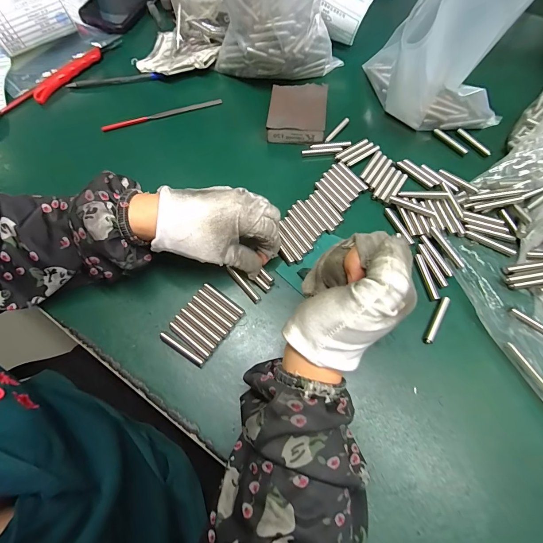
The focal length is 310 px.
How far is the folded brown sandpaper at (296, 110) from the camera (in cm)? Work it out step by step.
Edges: (267, 113), (326, 113)
Real size parallel to the image plane ≈ 7.1 cm
Apparent size = 326 - 267 = 59 px
Distance from the camera = focal length × real size / apparent size = 310 × 7.1 / 59 = 37.3 cm
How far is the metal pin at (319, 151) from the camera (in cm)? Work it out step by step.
Edges: (301, 152), (342, 150)
Real size parallel to the image plane ≈ 4.9 cm
Apparent size = √((342 - 301)² + (152 - 150)²) = 41 px
Distance from the camera = focal length × real size / apparent size = 310 × 4.9 / 41 = 37.0 cm
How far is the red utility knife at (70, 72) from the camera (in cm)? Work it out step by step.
Edges: (36, 102), (118, 40)
Real size parallel to the image plane ≈ 14.6 cm
Apparent size = √((118 - 36)² + (102 - 40)²) = 103 px
Distance from the camera = focal length × real size / apparent size = 310 × 14.6 / 103 = 43.9 cm
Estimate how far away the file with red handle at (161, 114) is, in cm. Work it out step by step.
Edges: (101, 129), (222, 100)
Real size parallel to the image plane ≈ 16.3 cm
Apparent size = √((222 - 101)² + (129 - 100)²) = 124 px
Distance from the camera = focal length × real size / apparent size = 310 × 16.3 / 124 = 40.8 cm
